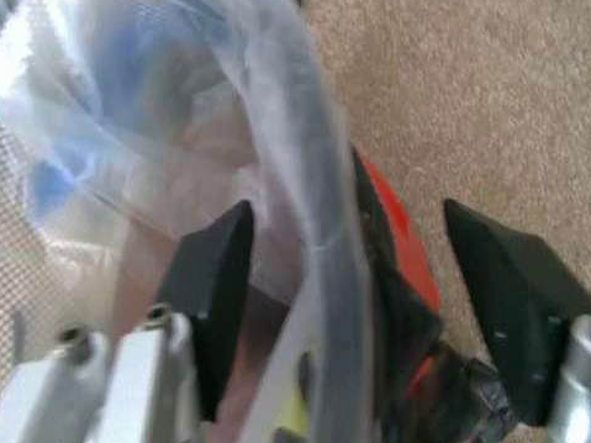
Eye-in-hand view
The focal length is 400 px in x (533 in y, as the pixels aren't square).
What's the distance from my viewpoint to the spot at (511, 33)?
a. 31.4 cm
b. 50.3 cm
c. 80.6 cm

a

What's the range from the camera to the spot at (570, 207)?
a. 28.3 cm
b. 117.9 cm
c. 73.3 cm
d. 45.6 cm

a

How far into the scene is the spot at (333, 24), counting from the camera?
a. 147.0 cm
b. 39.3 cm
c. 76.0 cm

b

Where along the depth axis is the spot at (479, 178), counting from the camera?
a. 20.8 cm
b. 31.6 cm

b

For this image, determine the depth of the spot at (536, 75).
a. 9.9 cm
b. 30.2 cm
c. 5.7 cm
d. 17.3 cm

b

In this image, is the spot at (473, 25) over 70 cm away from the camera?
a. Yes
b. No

b

